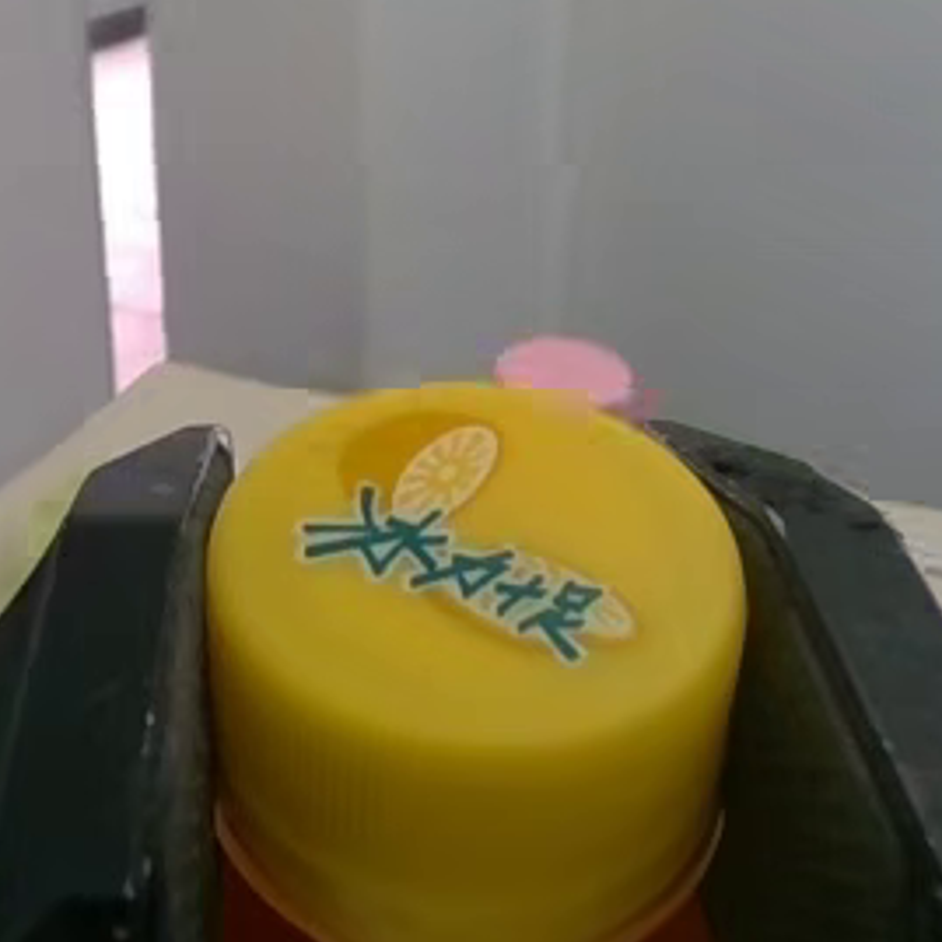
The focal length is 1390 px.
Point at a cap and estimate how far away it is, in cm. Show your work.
Position in the image: (474, 593)
Opposite edges: (211, 681), (733, 681)
Size in pixels = 733 − 211 = 522 px
Physical size ≈ 2.8 cm
Distance from the camera = focal length × physical size ÷ size in pixels = 1390 × 2.8 ÷ 522 = 7.5 cm
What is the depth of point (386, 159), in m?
0.988
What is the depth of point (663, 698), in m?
0.069
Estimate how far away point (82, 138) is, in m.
0.957
